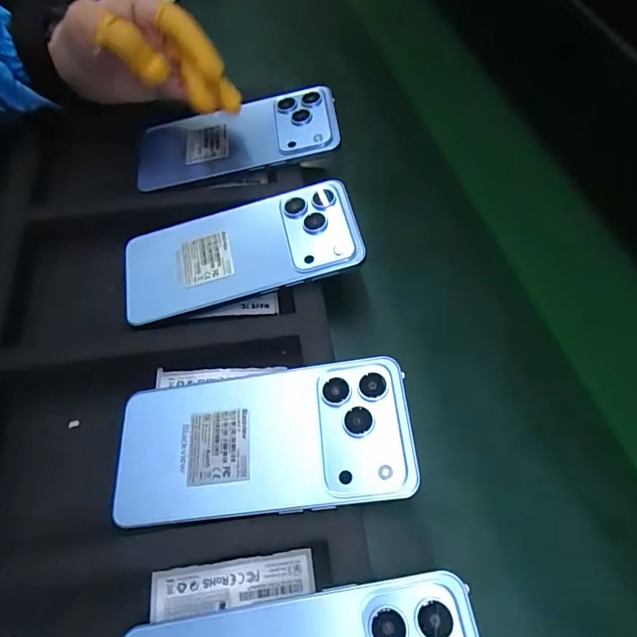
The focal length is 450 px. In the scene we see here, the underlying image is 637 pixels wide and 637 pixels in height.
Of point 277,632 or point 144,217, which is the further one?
point 144,217

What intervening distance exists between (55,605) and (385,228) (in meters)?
0.316

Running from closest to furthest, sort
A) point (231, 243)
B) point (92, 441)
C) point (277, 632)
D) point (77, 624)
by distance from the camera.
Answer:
point (277, 632) → point (77, 624) → point (92, 441) → point (231, 243)

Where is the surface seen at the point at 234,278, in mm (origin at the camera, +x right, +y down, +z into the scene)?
(-55, -26, 300)

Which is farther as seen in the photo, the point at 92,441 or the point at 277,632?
the point at 92,441

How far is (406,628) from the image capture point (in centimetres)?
19.7

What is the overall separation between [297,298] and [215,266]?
0.062m

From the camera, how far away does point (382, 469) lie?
0.759 feet

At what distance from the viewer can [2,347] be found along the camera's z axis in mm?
277

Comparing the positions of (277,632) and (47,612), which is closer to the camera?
(277,632)

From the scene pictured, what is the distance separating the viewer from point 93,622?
0.229 metres

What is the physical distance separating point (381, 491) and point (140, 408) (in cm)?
14.8

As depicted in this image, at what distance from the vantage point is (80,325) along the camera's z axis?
0.299 meters

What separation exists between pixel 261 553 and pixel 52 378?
0.531 feet

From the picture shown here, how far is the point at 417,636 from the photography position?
19.5 cm

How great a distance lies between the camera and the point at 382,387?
0.249 metres

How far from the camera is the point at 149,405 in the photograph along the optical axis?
10.67 inches

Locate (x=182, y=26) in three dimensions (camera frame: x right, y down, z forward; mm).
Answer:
(-89, -192, 299)

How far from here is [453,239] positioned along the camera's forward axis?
36.6cm

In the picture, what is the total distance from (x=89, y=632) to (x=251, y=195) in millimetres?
281

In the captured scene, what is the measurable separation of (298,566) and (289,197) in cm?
23.1

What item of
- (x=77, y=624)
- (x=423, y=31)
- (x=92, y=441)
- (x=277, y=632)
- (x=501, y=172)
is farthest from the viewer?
(x=423, y=31)

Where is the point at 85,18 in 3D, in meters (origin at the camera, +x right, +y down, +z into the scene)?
(-0.155, -0.199, 0.301)
